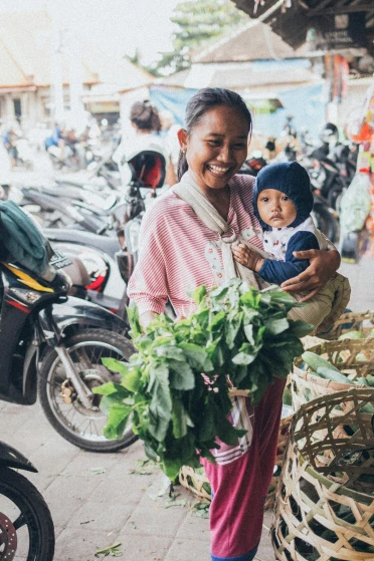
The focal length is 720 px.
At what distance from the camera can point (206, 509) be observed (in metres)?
3.62

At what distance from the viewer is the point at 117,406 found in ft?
5.85

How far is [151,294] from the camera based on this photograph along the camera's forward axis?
236 centimetres

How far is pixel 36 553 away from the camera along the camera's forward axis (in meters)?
2.87

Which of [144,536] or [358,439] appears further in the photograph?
[144,536]

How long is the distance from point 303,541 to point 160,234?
1182mm

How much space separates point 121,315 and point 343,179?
191 inches

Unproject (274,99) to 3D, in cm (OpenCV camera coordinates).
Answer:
(256, -526, 2085)

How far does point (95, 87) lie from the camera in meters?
35.3

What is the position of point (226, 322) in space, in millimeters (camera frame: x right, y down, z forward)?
(101, 107, 1832)

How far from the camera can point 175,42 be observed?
4937 cm

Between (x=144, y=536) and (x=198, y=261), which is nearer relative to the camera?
(x=198, y=261)

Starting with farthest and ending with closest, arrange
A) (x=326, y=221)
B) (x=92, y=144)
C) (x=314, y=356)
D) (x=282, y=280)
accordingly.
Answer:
(x=92, y=144) > (x=326, y=221) > (x=314, y=356) > (x=282, y=280)

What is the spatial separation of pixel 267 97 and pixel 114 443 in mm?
17679

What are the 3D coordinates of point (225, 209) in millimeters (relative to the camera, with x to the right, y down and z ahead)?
(132, -243, 2445)

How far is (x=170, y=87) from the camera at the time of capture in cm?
2296

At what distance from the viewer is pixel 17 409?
519 cm

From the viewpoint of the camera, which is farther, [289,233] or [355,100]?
[355,100]

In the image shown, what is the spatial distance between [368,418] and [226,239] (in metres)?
1.01

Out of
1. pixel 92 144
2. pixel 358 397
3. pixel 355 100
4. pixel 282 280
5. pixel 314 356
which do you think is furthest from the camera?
pixel 92 144

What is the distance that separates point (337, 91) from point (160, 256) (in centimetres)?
960

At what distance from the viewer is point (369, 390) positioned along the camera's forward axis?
9.10ft

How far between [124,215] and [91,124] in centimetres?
2639
